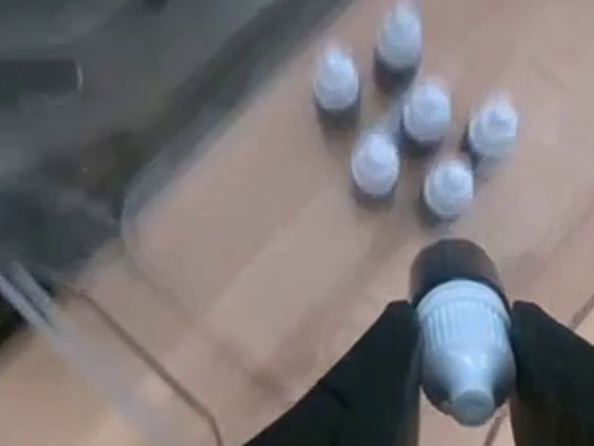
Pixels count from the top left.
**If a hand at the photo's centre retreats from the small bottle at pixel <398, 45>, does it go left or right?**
Left

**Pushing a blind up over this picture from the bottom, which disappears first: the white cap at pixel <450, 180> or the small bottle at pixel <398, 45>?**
The white cap

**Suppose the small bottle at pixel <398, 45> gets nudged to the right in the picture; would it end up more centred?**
No

